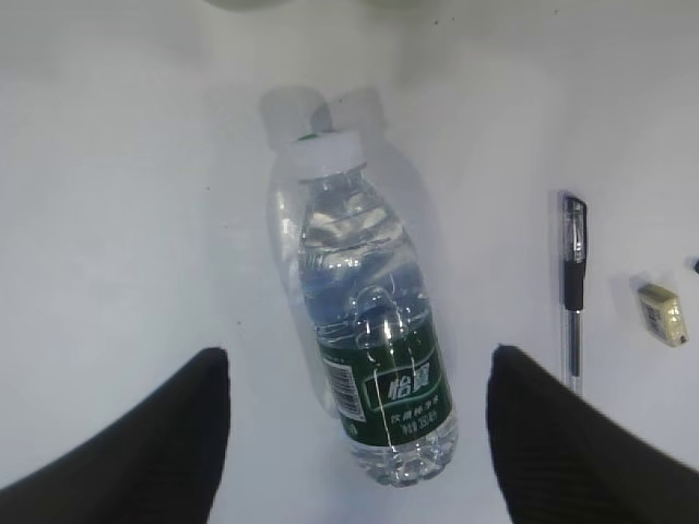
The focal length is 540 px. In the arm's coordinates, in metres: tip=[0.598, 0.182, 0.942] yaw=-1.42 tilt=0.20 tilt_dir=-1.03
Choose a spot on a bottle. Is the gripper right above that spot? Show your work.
Bottle: pixel (366, 361)
Spot straight below the gripper: (304, 228)
Offset right in the image ≈ 0.025 m
Offset up in the image ≈ -0.057 m
Image right, in the arm's axes = (cos(yaw), sin(yaw)) = (cos(-1.42), sin(-1.42)) = (0.150, -0.989)
Image up, in the arm's axes = (-sin(yaw), cos(yaw)) = (0.989, 0.150)
Move = offset right × image right + offset up × image up = 0.025 × (0.150, -0.989) + (-0.057) × (0.989, 0.150) = (-0.053, -0.033) m
New position = tip + move = (0.598, 0.182) + (-0.053, -0.033) = (0.545, 0.149) m
Length of the move = √((-0.053)² + (-0.033)²) = 0.062 m
Lined up (within 0.02 m)? 0.062 ≥ 0.02, so no
